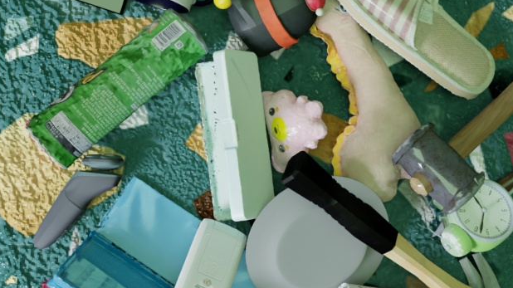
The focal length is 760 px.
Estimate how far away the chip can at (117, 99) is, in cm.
90.0
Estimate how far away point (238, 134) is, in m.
0.867
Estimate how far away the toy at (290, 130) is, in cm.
91.4
